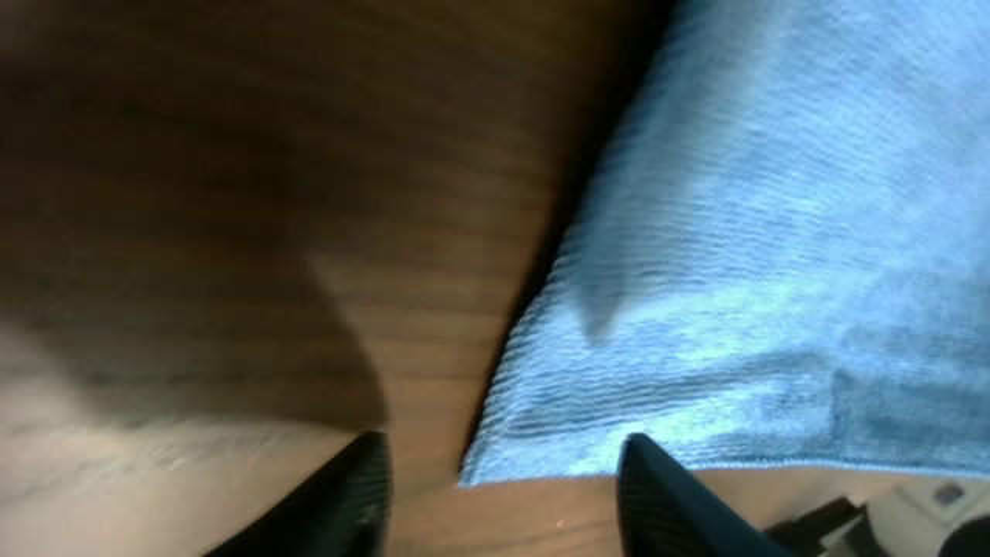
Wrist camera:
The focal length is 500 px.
Question: How much does the wrist need to advance for the fingertips to be even with the cloth @ x=754, y=325? Roughly is fine.
Answer: 5cm

Question: Left or right of the claw is the cloth @ x=754, y=325?
Answer: right

